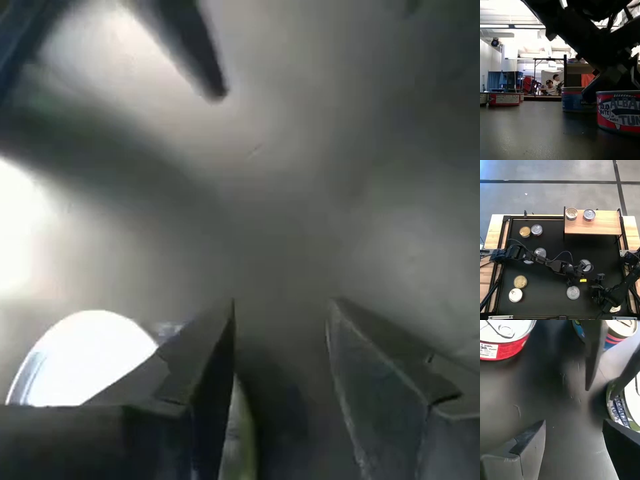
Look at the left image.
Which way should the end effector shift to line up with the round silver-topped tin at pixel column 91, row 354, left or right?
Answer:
left
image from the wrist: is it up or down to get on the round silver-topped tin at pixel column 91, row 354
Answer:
down
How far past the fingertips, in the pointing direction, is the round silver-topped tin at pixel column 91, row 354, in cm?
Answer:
about 4.0 cm
